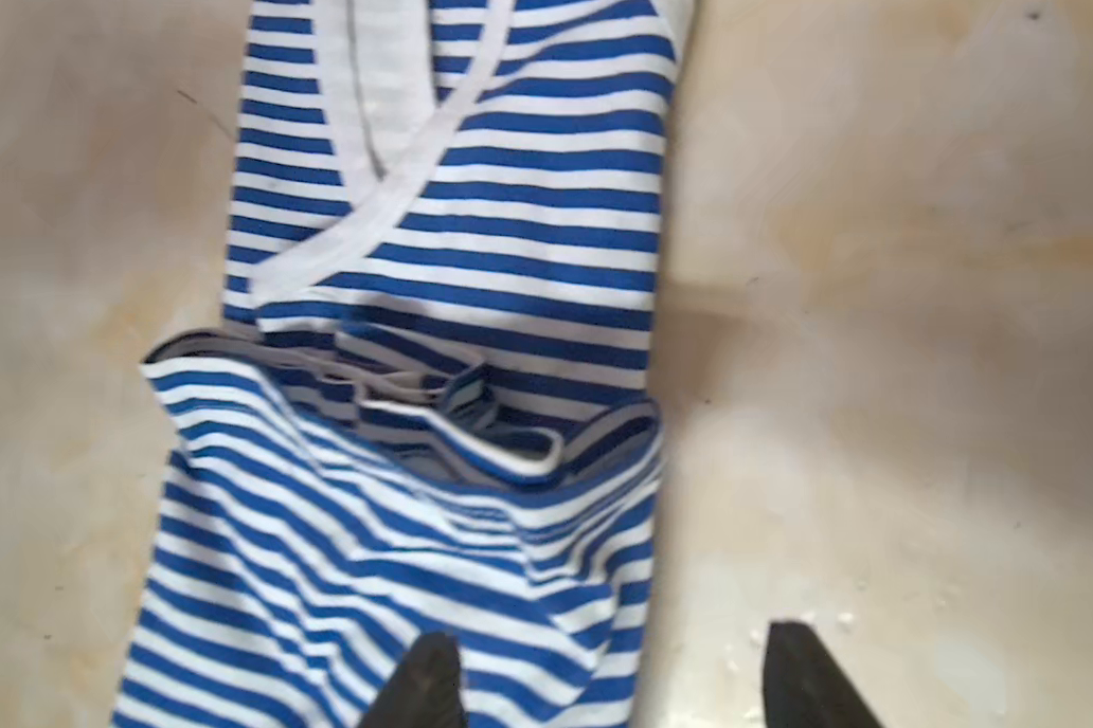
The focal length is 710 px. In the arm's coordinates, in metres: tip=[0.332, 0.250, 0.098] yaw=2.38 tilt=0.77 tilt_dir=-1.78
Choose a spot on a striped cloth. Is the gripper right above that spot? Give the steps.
Striped cloth: pixel (417, 461)
Where the gripper would land: (762, 566)
Error right in the picture ≈ -0.075 m
Error up in the picture ≈ 0.022 m
Picture right, in the arm's axes = (cos(yaw), sin(yaw)) = (cos(2.38), sin(2.38)) = (-0.724, 0.690)
Picture up, in the arm's axes = (-sin(yaw), cos(yaw)) = (-0.690, -0.724)
Move = error right × picture right + error up × picture up = -0.075 × (-0.724, 0.690) + 0.022 × (-0.690, -0.724) = (0.039, -0.068) m
New position = tip + move = (0.332, 0.250) + (0.039, -0.068) = (0.371, 0.182) m
Length of the move = √(0.039² + (-0.068)²) = 0.078 m
Lined up (within 0.02 m)? 0.078 ≥ 0.02, so no
